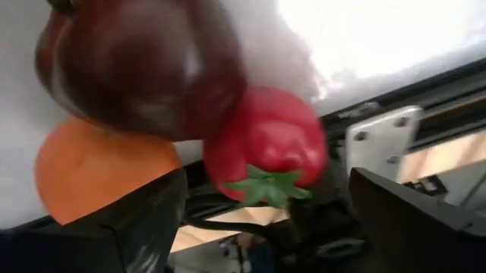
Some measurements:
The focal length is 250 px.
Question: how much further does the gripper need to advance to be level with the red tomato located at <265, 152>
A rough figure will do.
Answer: ~1 cm

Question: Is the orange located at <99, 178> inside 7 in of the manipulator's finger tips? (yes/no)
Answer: yes

